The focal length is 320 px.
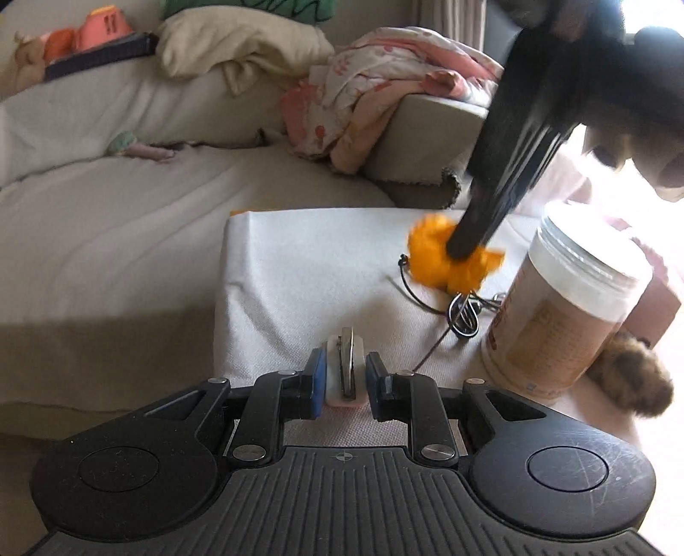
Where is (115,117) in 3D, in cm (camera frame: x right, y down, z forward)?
(-58.8, -42.6, 58.5)

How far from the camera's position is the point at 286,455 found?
0.061 meters

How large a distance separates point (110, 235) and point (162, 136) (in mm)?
462

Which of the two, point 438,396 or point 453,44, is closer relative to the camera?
point 438,396

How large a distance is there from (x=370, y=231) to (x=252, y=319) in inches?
5.87

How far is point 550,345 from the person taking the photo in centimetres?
13.8

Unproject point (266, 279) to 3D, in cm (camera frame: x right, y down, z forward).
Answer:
(-5.3, -0.2, 21.9)

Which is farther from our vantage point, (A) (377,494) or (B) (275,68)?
(B) (275,68)

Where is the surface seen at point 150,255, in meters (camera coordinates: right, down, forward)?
(-0.235, -0.033, 0.339)

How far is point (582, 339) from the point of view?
12.6 centimetres

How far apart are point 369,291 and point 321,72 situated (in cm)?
57.6

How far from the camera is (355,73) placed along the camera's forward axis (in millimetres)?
514

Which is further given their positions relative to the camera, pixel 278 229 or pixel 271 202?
pixel 271 202

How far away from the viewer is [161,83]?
0.590 meters

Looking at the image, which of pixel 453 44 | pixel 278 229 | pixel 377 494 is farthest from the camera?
pixel 453 44

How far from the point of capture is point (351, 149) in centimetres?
57.3

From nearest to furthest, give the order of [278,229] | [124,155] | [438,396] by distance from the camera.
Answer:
[438,396] → [278,229] → [124,155]

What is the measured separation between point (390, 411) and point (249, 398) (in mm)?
46

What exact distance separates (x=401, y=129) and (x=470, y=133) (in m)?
0.184

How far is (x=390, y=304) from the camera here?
219 mm

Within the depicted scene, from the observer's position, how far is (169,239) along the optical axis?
0.363m

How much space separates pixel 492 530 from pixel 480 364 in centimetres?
15.8

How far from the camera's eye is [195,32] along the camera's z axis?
1.695 ft
